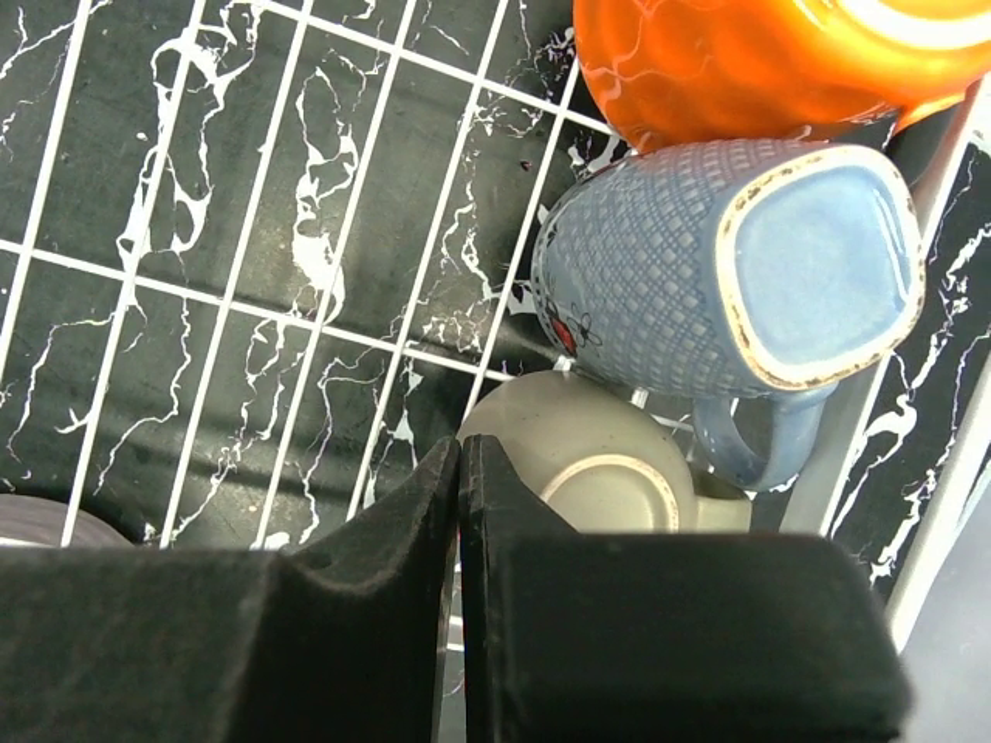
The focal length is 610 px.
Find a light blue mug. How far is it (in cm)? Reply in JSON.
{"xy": [714, 271], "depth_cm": 11.1}
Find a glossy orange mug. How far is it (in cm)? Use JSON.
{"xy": [678, 70], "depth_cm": 14.2}
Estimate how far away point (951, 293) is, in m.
0.273
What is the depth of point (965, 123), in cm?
13.4
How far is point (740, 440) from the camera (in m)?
0.185
